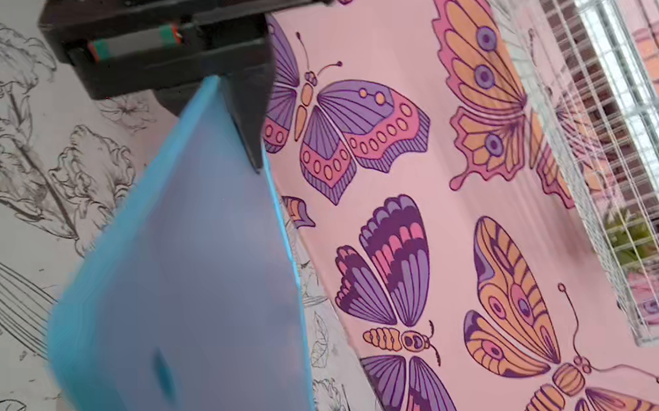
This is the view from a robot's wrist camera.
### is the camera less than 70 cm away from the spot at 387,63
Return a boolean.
True

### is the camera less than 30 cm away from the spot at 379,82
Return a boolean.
False

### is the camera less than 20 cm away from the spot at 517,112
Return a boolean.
False

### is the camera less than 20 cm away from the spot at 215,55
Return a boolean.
True

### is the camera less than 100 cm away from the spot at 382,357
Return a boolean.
True

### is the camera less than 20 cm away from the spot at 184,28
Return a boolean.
True

